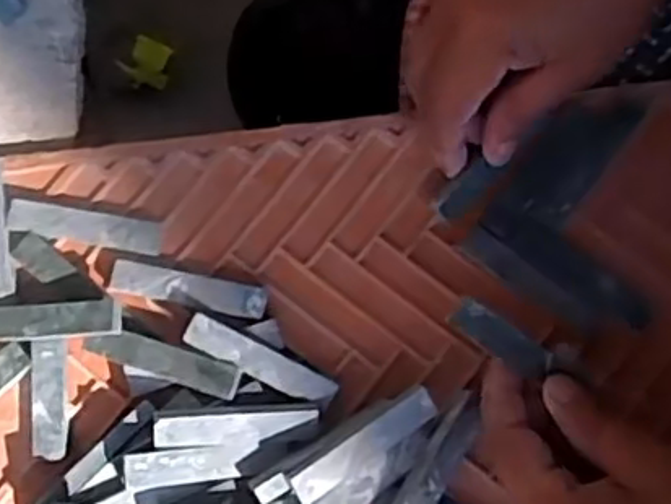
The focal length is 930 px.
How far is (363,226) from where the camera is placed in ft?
1.275

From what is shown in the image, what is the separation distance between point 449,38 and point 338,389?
0.143 meters

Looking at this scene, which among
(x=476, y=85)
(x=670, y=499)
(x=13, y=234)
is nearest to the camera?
(x=670, y=499)

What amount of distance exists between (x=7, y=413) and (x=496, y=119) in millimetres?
226

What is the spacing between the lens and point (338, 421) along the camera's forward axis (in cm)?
37.1

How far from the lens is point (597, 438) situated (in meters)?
0.321

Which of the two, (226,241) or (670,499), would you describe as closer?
(670,499)

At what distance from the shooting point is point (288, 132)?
1.288 feet

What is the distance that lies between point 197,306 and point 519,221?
136 millimetres

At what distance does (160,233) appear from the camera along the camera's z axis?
0.378m

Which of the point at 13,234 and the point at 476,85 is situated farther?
the point at 13,234

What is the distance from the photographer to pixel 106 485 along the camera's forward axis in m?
0.355

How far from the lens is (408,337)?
38.2 centimetres

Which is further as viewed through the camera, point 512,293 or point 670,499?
point 512,293

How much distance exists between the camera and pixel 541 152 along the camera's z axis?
0.387 m

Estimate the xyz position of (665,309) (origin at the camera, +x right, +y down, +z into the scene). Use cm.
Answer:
(13.3, 2.3, 38.0)

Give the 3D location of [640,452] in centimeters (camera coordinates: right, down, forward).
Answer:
(10.1, 6.6, 31.2)

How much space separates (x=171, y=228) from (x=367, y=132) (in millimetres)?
92

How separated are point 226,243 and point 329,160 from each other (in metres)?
0.055

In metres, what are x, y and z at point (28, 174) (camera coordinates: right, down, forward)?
(-0.129, -0.032, 0.387)

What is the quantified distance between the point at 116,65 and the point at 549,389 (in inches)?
24.44

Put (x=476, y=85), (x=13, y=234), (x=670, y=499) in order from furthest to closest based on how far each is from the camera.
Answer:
(x=13, y=234), (x=476, y=85), (x=670, y=499)

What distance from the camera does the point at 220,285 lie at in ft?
1.231
